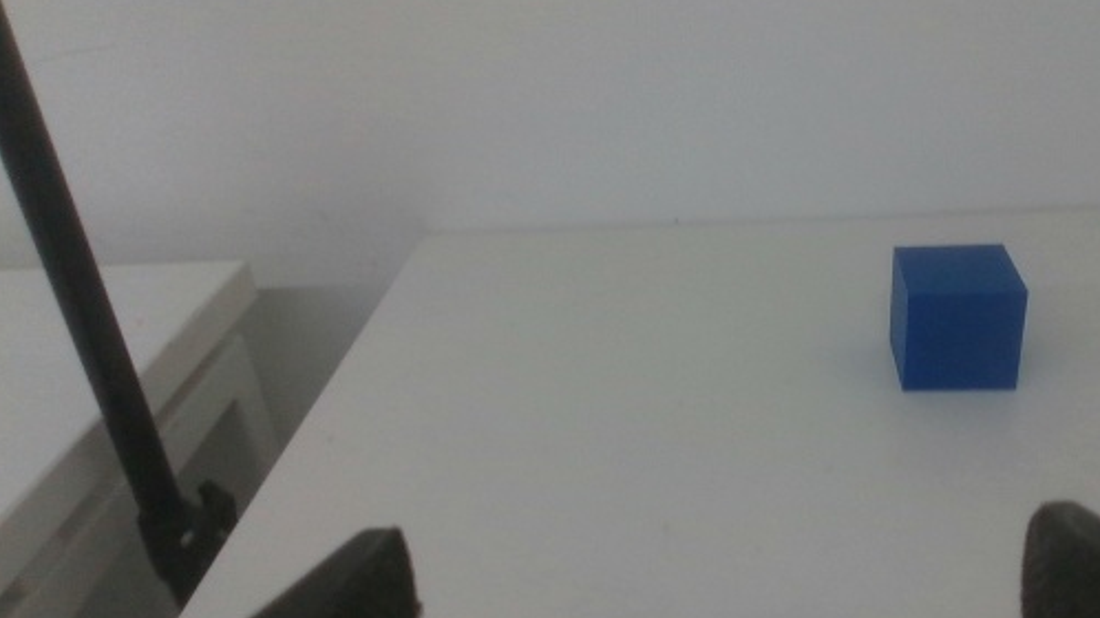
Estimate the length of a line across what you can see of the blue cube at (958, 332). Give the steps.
Actual size: about 6.9 cm
Opposite edges: (958, 246), (958, 389)
Size in the image = 389 - 246 = 143 px
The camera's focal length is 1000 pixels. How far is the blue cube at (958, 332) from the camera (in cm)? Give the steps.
Distance = focal length * actual size / size in the image = 1000 * 6.9 / 143 = 48.3 cm
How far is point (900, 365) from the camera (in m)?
0.47
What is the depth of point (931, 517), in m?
0.39
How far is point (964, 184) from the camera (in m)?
0.63
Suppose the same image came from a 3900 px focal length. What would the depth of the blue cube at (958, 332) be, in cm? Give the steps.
Distance = focal length * actual size / size in the image = 3900 * 6.9 / 143 = 188.2 cm
